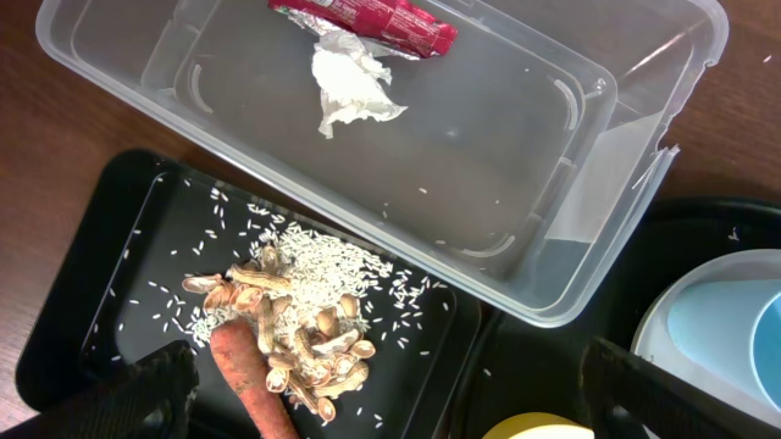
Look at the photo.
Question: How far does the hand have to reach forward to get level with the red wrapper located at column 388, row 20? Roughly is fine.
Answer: 26 centimetres

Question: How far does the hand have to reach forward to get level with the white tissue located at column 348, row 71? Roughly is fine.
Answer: 20 centimetres

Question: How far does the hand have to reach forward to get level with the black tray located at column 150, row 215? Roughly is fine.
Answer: 20 centimetres

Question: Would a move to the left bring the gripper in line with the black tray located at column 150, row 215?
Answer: yes

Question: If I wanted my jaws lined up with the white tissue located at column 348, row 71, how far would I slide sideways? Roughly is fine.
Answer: 3 centimetres to the left

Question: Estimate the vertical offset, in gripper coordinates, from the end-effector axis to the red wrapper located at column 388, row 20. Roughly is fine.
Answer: 8 centimetres up

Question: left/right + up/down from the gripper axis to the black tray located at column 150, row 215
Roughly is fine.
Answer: 18 centimetres to the left, 6 centimetres down

